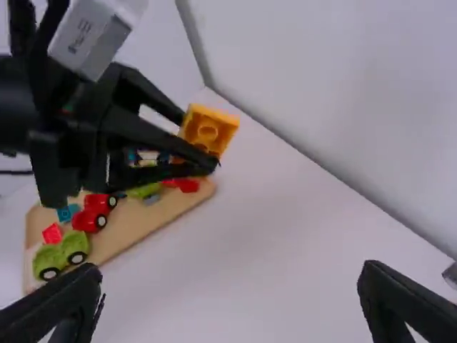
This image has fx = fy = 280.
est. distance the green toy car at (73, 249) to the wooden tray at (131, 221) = 0.106 m
